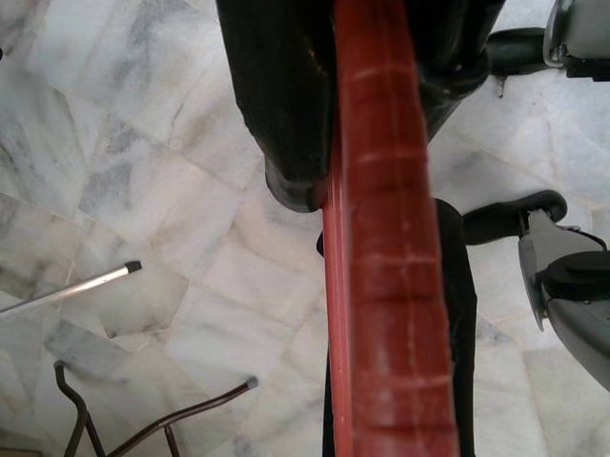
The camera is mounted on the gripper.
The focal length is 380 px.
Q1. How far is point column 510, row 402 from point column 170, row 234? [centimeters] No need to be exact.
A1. 86 centimeters

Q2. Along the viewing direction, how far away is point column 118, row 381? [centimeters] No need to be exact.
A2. 108 centimeters

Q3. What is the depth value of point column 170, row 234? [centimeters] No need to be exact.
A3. 88 centimeters

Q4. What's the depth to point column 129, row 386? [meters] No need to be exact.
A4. 1.08 meters

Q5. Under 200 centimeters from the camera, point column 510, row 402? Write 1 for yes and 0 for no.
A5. 1

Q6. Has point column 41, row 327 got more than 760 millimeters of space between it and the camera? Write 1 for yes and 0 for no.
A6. 1

